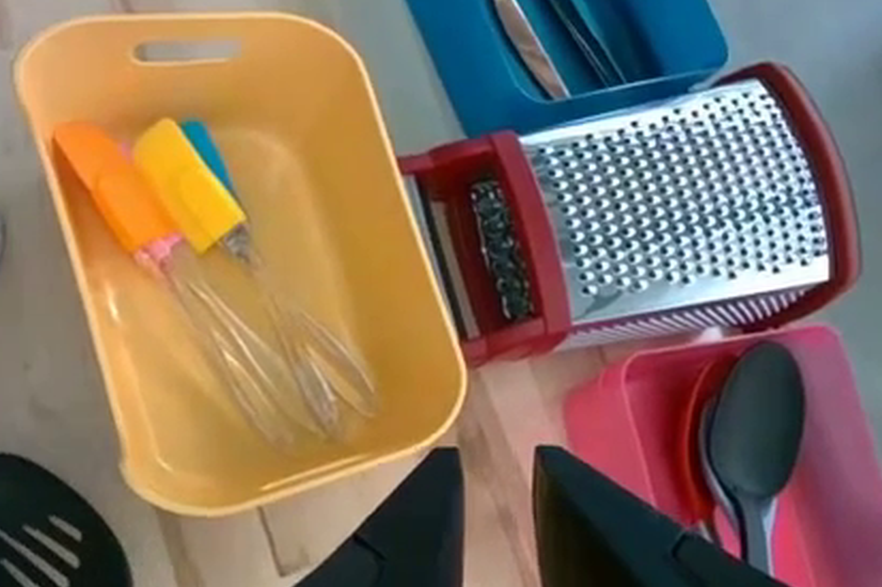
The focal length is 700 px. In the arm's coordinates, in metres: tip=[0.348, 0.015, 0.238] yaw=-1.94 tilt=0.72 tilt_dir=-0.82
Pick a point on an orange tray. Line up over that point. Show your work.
Orange tray: pixel (191, 28)
Where the gripper would land: (278, 533)
Offset right in the image ≈ -0.062 m
Offset up in the image ≈ 0.205 m
Image right, in the arm's axes = (cos(yaw), sin(yaw)) = (cos(-1.94), sin(-1.94)) = (-0.361, -0.933)
Image up, in the arm's axes = (-sin(yaw), cos(yaw)) = (0.933, -0.361)
Move = offset right * image right + offset up * image up = -0.062 * (-0.361, -0.933) + 0.205 * (0.933, -0.361) = (0.214, -0.016) m
Target = tip + move = (0.348, 0.015) + (0.214, -0.016) = (0.562, -0.001) m
Length of the move = sqrt(0.214^2 + (-0.016)^2) = 0.215 m
Lined up to begin with (within 0.02 m)? 0.215 >= 0.02, so no
